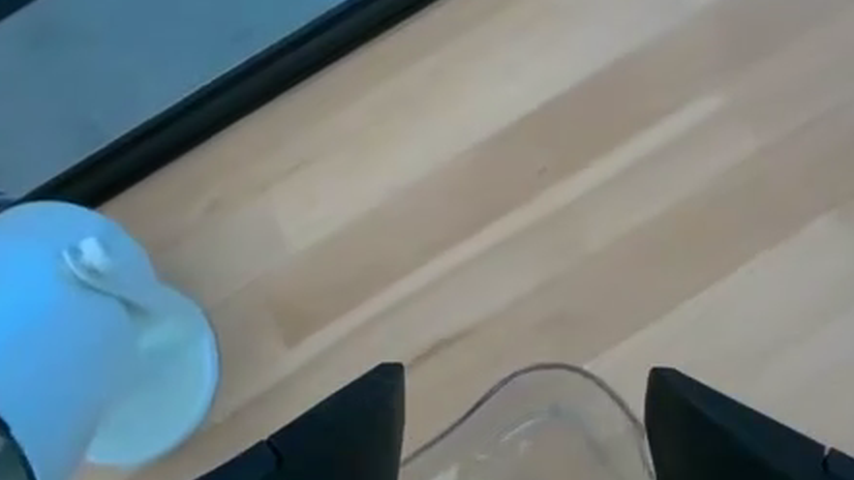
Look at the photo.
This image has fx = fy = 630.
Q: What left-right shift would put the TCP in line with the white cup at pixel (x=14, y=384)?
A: left 0.156 m
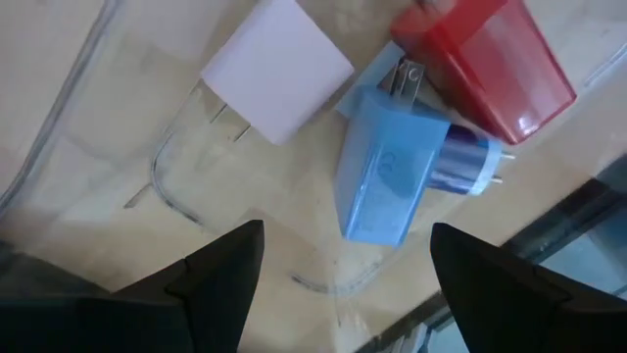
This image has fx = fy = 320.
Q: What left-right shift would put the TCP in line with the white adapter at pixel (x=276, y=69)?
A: left 0.024 m
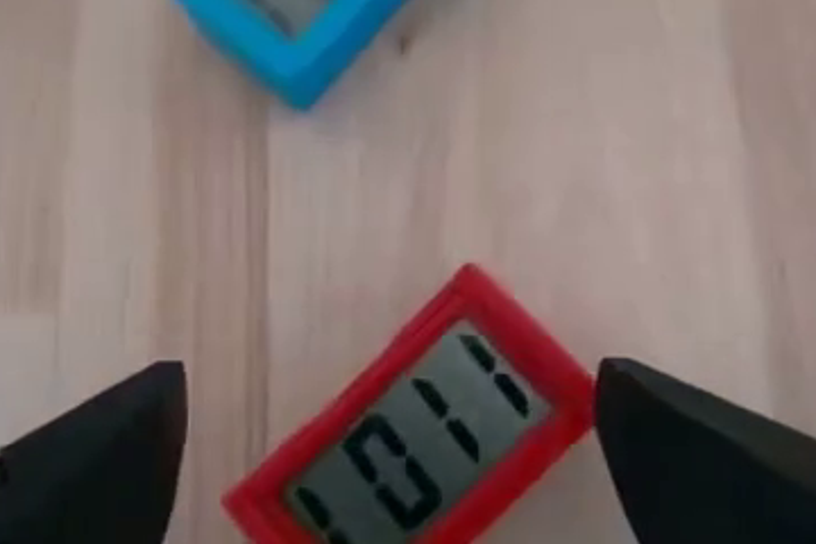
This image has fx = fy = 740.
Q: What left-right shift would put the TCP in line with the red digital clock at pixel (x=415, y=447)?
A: right 0.004 m
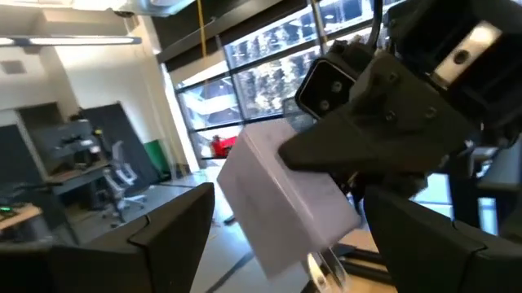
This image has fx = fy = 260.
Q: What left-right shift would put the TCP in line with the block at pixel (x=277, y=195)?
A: left 0.005 m
